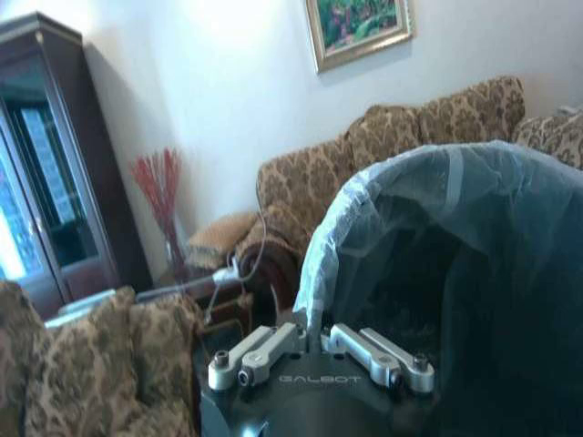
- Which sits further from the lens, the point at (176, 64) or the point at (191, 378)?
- The point at (176, 64)
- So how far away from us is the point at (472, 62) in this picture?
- 2.47 m
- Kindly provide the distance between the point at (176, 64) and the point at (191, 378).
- 2.04 m
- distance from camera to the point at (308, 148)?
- 2.34 m
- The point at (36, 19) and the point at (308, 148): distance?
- 1.96 m
